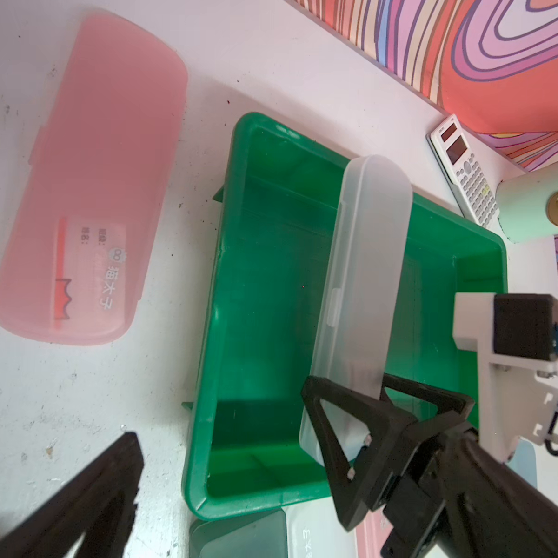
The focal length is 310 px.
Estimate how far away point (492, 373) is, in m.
0.186
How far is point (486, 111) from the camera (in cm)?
51.5
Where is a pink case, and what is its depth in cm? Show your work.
Location: (89, 184)
Opposite edges: (52, 342), (143, 29)
Size in pixels = √((143 − 52)² + (342 − 29)²) = 326 px
True size ≈ 21.9 cm
Distance from the camera = focal length × true size / size in pixels = 310 × 21.9 / 326 = 20.8 cm
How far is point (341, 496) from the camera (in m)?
0.165
